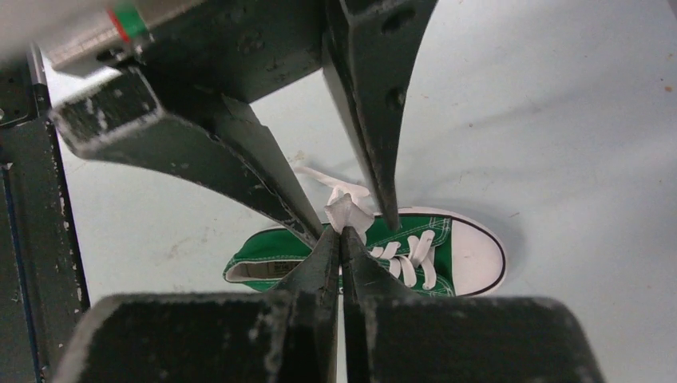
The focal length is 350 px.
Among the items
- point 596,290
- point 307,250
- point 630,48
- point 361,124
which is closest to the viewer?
point 361,124

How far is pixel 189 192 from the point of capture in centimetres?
38.1

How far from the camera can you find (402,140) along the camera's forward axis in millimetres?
373

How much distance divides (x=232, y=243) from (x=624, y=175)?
1.377ft

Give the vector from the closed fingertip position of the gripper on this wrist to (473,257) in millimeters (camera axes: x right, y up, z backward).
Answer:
(122, -42, -164)

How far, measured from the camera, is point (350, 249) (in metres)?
0.113

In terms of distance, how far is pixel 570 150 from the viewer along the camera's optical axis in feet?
1.183

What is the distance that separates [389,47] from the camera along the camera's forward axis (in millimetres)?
85

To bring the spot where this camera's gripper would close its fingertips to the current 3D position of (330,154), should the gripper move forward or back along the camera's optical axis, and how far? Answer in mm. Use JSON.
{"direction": "forward", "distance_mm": 227}

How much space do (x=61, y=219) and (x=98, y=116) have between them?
0.419m

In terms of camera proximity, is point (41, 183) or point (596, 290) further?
point (41, 183)

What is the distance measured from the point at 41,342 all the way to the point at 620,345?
0.602 meters

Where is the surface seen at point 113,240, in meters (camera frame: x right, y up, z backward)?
(-0.255, -0.054, -0.380)

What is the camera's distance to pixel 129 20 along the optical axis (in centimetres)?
6.7

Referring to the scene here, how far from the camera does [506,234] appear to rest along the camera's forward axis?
35.5 cm

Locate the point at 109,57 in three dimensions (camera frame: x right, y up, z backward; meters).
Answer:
(-0.050, 0.029, -0.073)

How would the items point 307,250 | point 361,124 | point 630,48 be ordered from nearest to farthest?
point 361,124
point 307,250
point 630,48

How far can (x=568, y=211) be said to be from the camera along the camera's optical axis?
35.3cm

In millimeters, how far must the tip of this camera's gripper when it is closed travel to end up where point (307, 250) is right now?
176

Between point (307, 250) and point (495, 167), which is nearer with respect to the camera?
point (307, 250)

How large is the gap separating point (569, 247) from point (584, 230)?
0.078 ft

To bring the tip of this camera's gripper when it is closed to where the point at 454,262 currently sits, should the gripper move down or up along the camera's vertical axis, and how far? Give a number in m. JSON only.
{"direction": "down", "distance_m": 0.047}

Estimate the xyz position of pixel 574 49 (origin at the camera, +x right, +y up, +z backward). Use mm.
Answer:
(255, 156, -373)

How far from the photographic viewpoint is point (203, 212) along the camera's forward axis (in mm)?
378

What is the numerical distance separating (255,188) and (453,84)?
32.3 centimetres

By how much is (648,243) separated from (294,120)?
1.278 feet

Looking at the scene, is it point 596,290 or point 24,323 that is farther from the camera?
point 24,323
